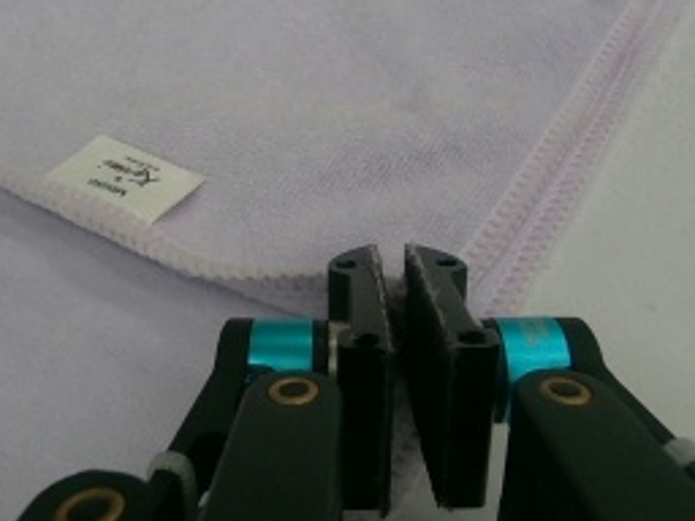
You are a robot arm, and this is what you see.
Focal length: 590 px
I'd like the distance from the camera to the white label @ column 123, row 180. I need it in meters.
0.128 metres.
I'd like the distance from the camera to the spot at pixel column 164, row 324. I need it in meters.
0.102 metres.
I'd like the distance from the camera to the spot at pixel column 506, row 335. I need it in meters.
0.078 metres.
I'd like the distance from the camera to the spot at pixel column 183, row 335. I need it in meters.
0.101 metres.
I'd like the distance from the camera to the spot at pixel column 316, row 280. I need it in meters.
0.104 metres.
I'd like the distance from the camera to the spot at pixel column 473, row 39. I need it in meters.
0.161 metres.
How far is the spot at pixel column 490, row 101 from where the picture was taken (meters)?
0.148 metres.
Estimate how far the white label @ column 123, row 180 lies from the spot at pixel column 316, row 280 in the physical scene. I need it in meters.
0.054 metres.
